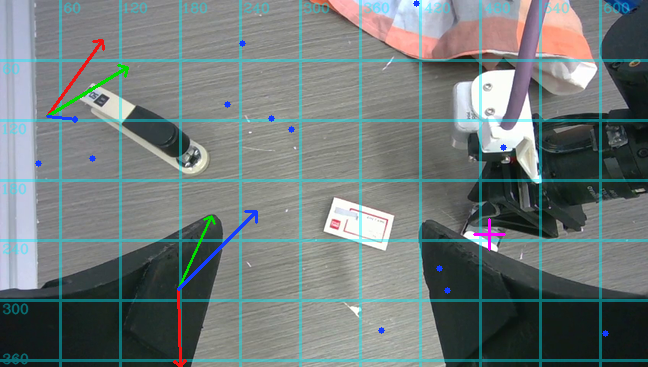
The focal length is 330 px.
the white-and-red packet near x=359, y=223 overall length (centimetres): 7
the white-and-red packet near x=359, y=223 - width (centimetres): 4
